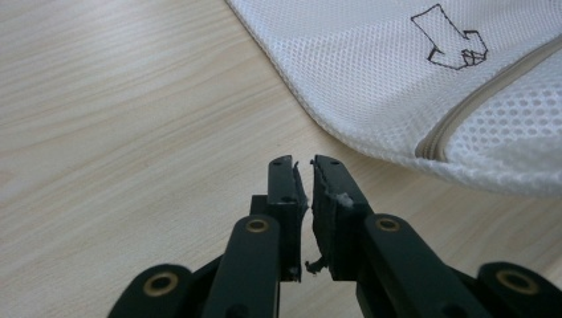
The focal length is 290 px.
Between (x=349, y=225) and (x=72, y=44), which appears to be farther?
(x=72, y=44)

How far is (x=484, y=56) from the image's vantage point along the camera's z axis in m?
0.216

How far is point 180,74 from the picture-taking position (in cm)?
18.8

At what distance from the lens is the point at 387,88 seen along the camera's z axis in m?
0.196

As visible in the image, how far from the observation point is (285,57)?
0.196 m

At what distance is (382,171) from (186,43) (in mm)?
156

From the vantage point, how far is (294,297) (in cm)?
13.8

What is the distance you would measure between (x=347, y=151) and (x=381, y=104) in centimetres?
4.4

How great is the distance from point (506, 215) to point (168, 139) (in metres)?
0.195

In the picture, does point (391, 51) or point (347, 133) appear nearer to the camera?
point (347, 133)

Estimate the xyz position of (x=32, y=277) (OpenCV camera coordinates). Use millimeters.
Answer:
(-115, 55, 133)

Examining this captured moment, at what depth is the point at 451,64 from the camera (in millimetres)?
210

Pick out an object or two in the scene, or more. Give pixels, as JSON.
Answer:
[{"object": "zipper track", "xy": [457, 119]}]

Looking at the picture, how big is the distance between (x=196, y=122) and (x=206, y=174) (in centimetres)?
3.4

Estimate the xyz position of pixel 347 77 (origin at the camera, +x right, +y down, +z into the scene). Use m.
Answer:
(0.046, -0.056, 0.196)

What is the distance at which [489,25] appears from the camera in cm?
23.1

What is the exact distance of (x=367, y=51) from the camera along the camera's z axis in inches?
8.18
